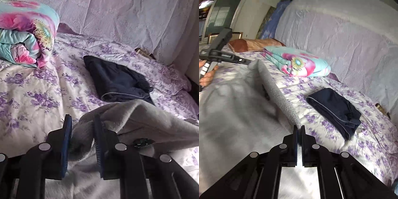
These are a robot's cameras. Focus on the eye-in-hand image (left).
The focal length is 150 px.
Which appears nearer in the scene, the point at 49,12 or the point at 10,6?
the point at 10,6

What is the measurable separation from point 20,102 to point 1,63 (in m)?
0.137

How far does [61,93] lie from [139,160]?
27.2cm

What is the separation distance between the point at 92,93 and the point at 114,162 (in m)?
0.326

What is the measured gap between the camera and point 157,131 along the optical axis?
155mm

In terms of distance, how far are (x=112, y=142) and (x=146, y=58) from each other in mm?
796

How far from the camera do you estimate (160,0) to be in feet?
2.151

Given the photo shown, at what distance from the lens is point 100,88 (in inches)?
16.16

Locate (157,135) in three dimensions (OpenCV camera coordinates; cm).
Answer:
(6.6, 4.1, 15.5)

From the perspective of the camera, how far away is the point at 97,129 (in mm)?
105

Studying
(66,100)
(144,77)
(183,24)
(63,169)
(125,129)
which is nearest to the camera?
(63,169)

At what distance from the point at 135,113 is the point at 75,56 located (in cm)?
48.3

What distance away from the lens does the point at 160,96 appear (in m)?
0.704

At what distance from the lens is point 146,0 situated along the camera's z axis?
2.116 ft

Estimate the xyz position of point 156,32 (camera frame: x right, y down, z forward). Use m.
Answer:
(0.347, -0.381, 0.752)

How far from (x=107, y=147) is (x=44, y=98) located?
211 millimetres

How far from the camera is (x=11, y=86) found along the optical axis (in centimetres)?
23.8

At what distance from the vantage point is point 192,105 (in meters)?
0.824

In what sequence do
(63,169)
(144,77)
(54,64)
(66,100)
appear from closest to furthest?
(63,169) < (66,100) < (54,64) < (144,77)

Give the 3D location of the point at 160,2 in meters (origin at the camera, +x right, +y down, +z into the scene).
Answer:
(0.381, -0.544, 0.663)

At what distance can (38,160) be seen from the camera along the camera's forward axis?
0.067 metres

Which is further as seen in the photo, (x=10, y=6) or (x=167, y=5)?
(x=167, y=5)
